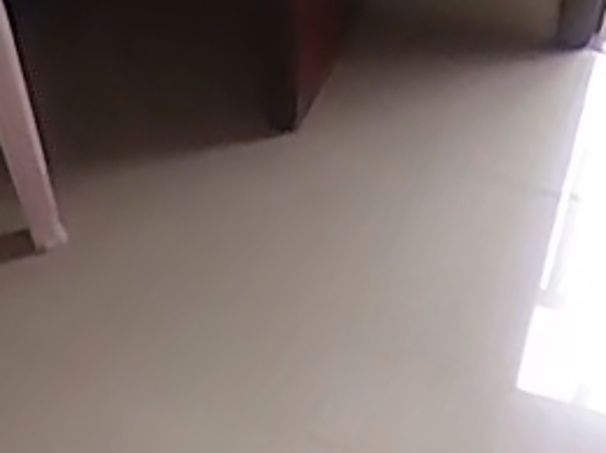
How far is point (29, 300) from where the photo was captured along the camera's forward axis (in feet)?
5.93

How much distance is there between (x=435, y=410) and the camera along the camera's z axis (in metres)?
2.39

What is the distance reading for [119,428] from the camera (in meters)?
1.90

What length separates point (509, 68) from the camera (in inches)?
88.41

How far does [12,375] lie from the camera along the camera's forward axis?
5.893 feet

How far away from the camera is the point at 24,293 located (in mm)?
1804

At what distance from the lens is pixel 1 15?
1601 mm

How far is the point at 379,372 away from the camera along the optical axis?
7.621ft
